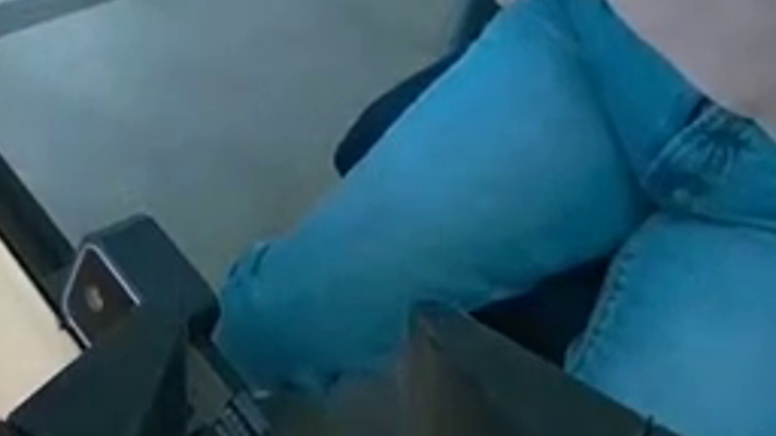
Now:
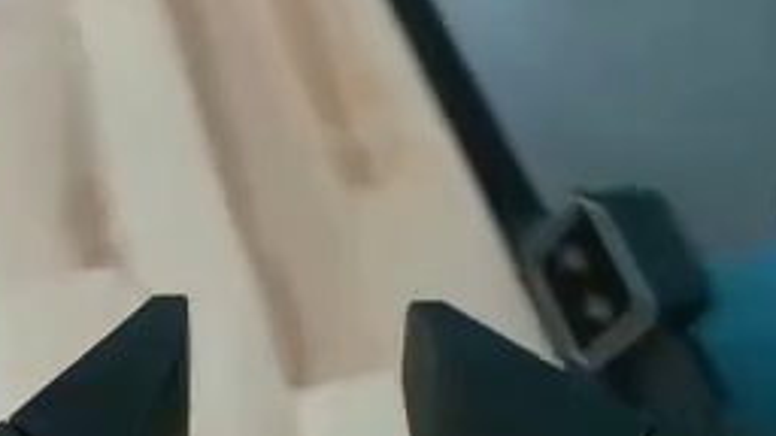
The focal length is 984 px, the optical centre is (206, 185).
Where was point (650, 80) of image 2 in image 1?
[223, 80]
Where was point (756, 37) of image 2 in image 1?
[301, 25]
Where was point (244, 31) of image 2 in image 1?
out of view
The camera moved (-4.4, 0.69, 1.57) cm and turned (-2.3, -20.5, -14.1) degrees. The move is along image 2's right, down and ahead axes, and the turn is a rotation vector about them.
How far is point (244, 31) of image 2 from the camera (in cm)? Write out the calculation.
Match in image 1: out of view, so can't triangulate
Depth ≈ 41.2 cm
